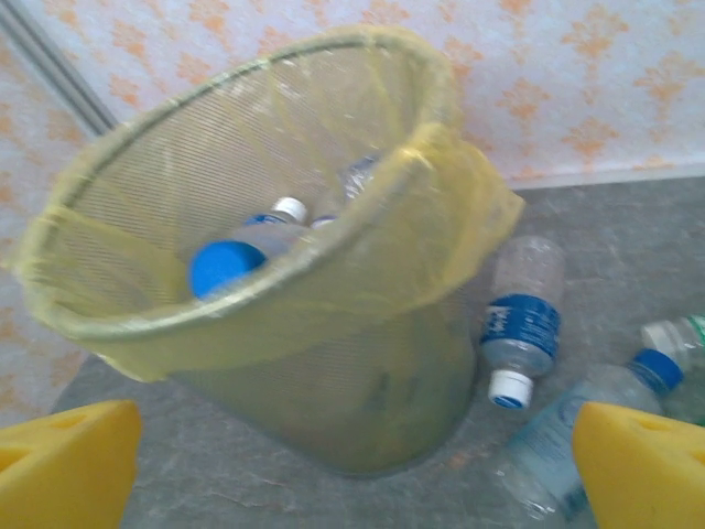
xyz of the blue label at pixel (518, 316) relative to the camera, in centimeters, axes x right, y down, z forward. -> (13.6, 4.7, 36.3)
